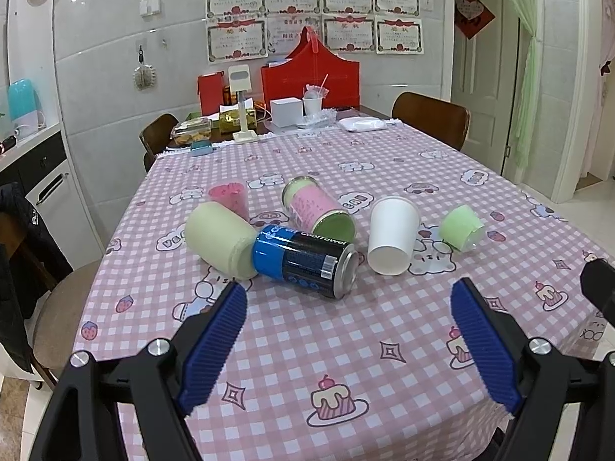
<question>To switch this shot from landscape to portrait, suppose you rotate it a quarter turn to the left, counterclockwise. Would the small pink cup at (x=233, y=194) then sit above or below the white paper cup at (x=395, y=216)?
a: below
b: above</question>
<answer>a</answer>
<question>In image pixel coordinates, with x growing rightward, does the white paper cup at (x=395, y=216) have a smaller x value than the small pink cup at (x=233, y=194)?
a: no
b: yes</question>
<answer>a</answer>
